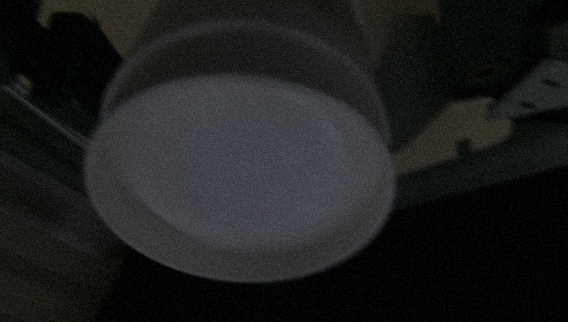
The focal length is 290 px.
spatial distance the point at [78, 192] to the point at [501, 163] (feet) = 8
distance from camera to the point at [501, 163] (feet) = 5
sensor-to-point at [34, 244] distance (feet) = 4
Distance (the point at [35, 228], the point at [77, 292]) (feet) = 1
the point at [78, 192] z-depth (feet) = 5
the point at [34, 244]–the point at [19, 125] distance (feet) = 2
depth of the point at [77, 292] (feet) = 4
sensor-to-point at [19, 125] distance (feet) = 4
